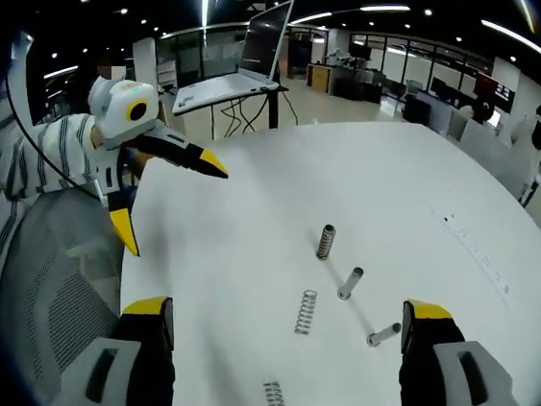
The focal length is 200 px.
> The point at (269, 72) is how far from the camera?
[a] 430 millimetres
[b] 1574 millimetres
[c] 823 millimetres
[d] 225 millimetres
a
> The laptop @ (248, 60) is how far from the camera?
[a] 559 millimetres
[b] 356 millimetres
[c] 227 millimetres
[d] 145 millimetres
a
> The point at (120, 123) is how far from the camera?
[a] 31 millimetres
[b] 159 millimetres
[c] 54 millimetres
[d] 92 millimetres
b
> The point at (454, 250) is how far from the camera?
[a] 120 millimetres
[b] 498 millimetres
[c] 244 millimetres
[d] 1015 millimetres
c
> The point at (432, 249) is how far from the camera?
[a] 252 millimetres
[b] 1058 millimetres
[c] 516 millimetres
a
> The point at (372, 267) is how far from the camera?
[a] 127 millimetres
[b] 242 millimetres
b
